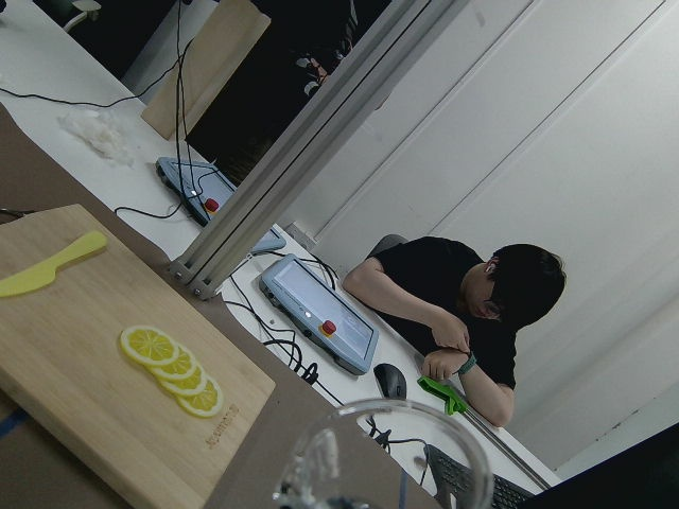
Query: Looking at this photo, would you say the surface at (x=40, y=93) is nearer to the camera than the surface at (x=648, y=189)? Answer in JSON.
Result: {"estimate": true}
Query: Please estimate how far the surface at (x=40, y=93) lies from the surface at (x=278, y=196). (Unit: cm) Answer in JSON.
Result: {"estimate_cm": 70.0}
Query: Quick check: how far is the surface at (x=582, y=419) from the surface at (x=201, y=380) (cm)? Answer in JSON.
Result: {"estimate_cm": 209.3}
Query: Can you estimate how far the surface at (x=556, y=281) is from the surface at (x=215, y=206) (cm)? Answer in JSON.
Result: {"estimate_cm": 88.9}
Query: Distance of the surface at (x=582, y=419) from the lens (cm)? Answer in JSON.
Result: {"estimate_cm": 212.0}
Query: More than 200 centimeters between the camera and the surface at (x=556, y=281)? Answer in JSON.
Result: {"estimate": false}
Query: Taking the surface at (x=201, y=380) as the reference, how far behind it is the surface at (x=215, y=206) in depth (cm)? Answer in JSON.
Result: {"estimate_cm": 53.7}
